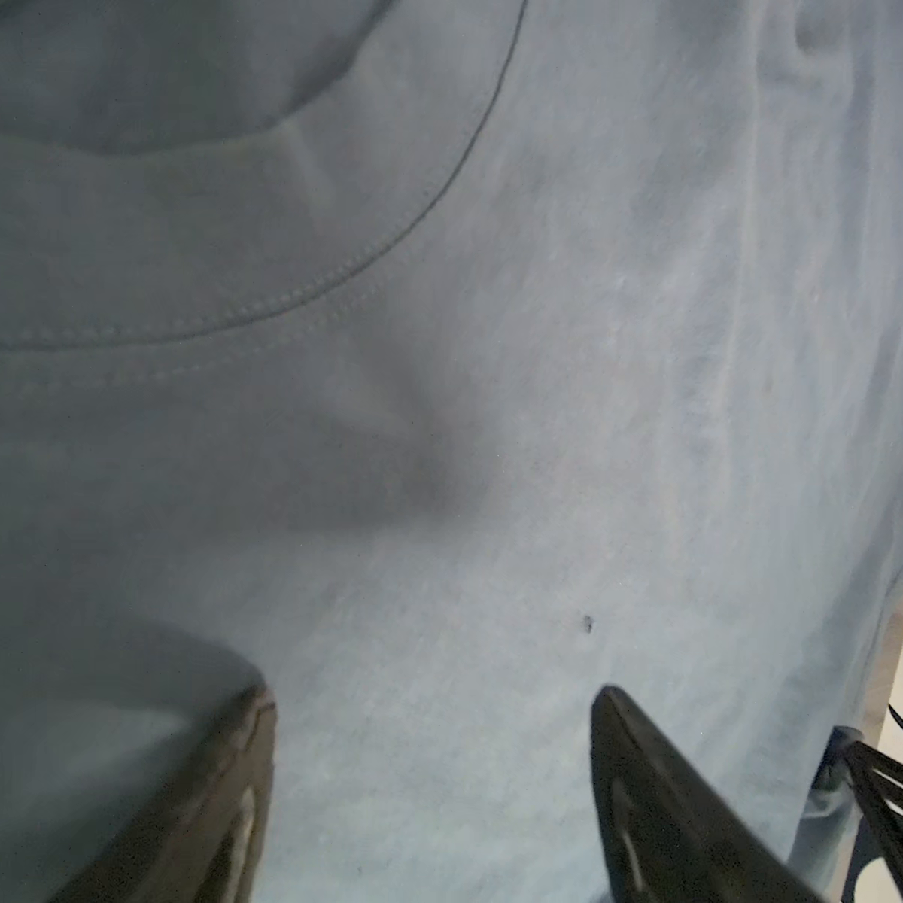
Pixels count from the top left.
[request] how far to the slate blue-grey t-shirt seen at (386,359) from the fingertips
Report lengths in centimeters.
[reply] roughly 6.6 cm
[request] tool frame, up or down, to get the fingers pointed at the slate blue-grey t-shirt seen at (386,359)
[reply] up
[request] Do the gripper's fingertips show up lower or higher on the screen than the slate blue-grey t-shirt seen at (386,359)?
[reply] lower
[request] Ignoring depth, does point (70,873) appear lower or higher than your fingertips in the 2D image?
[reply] lower
